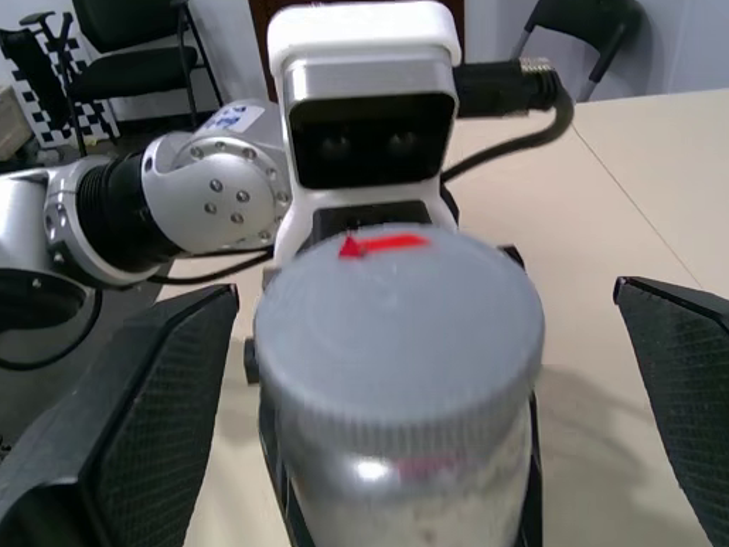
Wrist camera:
<question>Where along the depth axis is point 156,233, counting from the camera in m?</question>
<answer>~0.26 m.</answer>
<question>How far from point 313,336 is point 422,194 in m?</question>
<answer>~0.09 m.</answer>
<question>closer one? point 449,21 / point 218,360</question>
<answer>Point 218,360.</answer>
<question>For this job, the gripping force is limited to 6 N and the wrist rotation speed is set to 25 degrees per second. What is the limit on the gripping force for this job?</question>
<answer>The gripping force is limited to 6 N.</answer>
<question>Depth-wise, how much farther is point 422,194 than the lid at 398,328 in m?</question>
<answer>~0.09 m.</answer>
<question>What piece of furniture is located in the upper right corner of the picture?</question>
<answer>A black chair</answer>
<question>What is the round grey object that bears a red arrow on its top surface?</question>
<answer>A container lid</answer>
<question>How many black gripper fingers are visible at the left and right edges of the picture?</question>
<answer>Two</answer>
